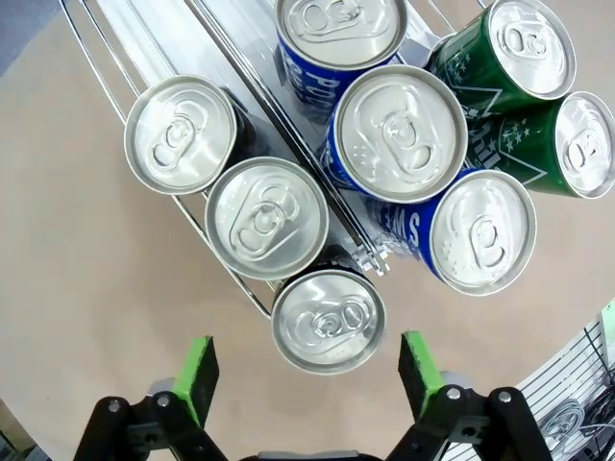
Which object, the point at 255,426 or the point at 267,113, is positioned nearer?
the point at 267,113

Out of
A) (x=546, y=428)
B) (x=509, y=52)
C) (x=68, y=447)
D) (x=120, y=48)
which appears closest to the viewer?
(x=509, y=52)

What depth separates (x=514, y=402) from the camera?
8.3 cm

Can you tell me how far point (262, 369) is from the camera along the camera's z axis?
11.56 inches

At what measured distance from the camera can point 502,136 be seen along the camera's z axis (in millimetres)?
165

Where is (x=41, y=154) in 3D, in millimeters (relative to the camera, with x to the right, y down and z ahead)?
(-256, -76, 255)

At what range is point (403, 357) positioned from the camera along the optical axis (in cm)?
13.7

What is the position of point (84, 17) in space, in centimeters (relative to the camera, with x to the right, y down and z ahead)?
(-21.4, -20.6, 23.2)

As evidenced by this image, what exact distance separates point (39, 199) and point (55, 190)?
2.4 cm

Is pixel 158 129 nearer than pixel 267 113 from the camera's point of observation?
Yes

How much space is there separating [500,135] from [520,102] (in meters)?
0.038

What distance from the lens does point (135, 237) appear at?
27.1 cm

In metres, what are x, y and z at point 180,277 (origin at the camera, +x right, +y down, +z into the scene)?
(-0.109, 0.037, 0.277)

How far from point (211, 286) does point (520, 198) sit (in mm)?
236

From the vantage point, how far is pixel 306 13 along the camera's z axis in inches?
4.52

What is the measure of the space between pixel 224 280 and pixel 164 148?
6.27 inches

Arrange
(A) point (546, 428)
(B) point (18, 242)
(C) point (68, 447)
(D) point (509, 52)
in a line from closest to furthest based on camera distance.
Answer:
(D) point (509, 52) → (B) point (18, 242) → (C) point (68, 447) → (A) point (546, 428)

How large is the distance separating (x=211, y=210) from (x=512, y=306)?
0.949ft

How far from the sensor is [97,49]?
0.240m

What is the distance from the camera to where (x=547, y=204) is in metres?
0.271

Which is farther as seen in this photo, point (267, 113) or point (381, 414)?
point (381, 414)

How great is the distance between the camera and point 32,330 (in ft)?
0.940

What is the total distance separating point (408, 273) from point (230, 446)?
0.255 m
